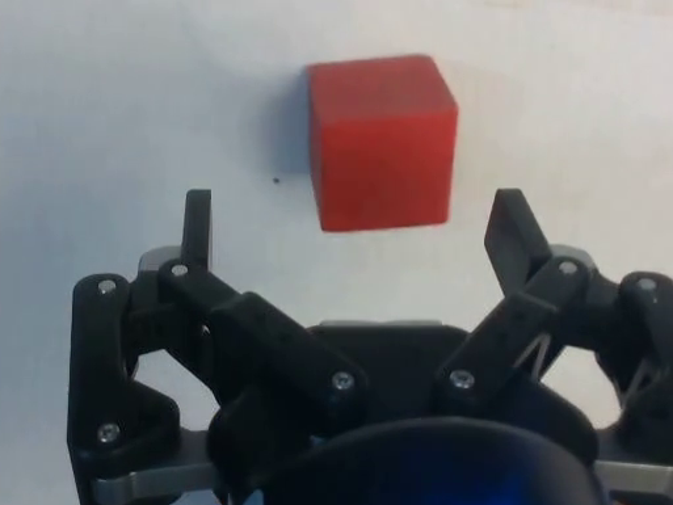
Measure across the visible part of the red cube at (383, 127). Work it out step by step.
Real size ≈ 6.8 cm
Edges: (380, 58), (389, 227)
Size in pixels = √((389 - 380)² + (227 - 58)²) = 169 px
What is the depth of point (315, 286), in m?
0.382
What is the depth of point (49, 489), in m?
0.466
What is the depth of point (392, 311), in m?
0.391
